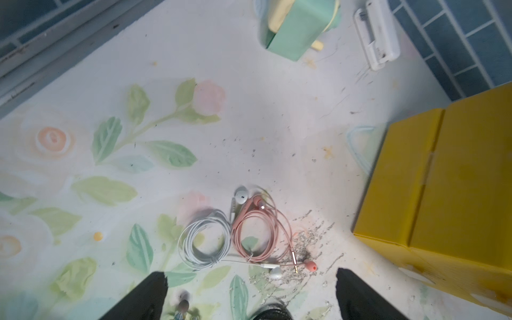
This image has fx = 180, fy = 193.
The lateral move that lines the hand up with the white coil at 204,240 is five centimetres to the left.
I need to move sideways to line up with the pinkish coil at 257,235, and the move is one centimetre to the right.
The remaining forward travel before the fingers are even with the white coil at 204,240 is nine centimetres.
The z-distance from the camera to the pinkish coil at 257,235 is twenty-three centimetres.
